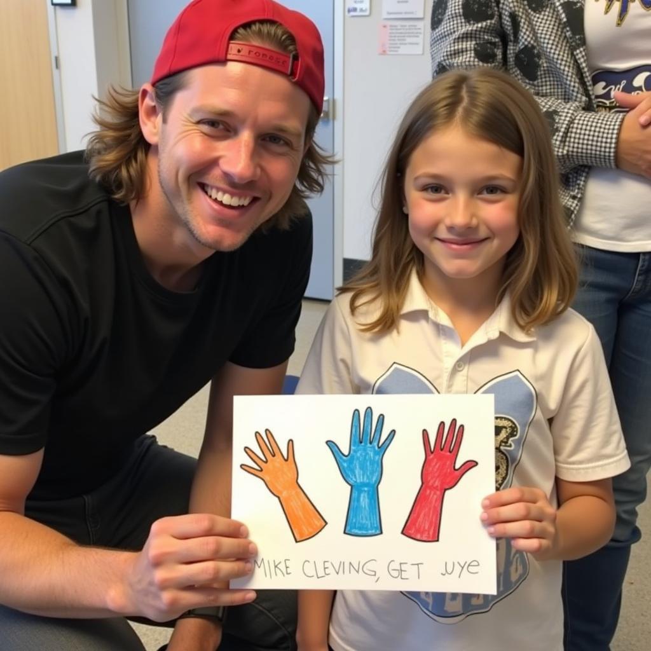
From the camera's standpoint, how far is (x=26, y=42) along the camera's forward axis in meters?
3.81

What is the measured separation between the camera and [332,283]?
381 centimetres

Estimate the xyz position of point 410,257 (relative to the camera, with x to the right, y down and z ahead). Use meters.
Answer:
(0.13, -0.10, 1.05)

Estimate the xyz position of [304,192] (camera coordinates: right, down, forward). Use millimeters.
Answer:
(-39, -241, 1252)

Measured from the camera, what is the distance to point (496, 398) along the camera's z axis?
95 cm

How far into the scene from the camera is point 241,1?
0.96 m

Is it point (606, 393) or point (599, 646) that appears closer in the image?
point (606, 393)

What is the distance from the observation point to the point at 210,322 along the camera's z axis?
3.63 ft

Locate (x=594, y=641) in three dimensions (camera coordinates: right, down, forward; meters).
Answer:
(0.51, 0.60, 1.32)

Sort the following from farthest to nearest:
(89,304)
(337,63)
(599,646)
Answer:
(337,63)
(599,646)
(89,304)

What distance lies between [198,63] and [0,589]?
2.46 feet

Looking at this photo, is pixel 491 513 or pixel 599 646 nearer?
pixel 491 513

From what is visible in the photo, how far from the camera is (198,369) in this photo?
114 centimetres

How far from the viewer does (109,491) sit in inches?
48.6

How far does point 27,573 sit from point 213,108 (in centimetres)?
65

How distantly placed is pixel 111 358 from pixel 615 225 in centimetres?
79

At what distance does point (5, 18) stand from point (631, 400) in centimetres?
396

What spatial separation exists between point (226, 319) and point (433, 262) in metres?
0.35

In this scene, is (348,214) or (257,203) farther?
(348,214)

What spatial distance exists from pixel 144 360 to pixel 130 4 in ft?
11.0

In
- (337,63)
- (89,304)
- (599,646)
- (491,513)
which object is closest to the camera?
(491,513)

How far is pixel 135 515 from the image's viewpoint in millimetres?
1247

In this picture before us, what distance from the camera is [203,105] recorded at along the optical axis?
0.94 meters
